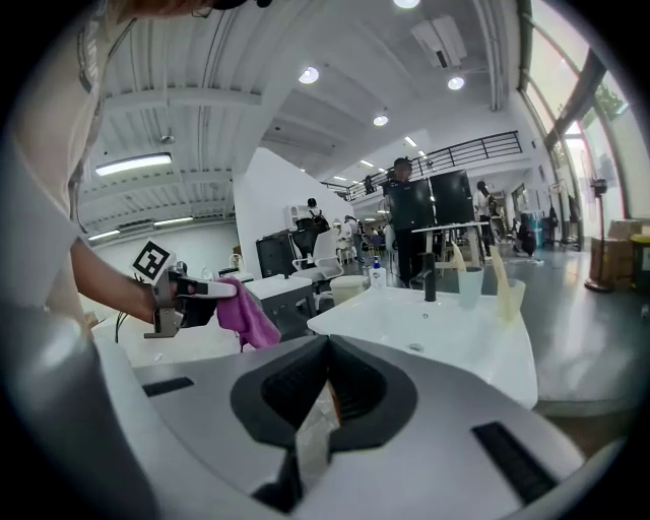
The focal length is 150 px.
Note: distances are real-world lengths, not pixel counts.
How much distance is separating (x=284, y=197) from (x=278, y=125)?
4143 millimetres

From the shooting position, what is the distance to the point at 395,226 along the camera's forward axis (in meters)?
1.508

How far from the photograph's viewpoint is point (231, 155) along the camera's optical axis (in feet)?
7.188

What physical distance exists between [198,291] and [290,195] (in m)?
4.184

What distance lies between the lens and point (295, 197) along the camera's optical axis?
13.098ft

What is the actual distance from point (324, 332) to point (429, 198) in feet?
4.855

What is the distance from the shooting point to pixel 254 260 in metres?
2.689

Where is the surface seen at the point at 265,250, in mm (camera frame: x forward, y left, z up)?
(2496, 1082, 174)

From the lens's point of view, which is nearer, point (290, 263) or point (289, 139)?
point (290, 263)

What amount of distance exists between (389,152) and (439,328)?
7.967 m

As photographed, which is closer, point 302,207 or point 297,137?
point 302,207

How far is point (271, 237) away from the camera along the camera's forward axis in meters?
2.352

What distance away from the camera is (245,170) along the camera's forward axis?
2.410m

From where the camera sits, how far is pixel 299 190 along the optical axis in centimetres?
413.5

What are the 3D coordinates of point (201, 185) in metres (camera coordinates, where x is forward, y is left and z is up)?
(2.736, 2.955, 1.746)

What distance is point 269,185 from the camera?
3.398 metres

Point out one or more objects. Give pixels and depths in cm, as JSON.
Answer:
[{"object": "faucet", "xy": [431, 276], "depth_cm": 47.8}]

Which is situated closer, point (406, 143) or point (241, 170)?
point (241, 170)
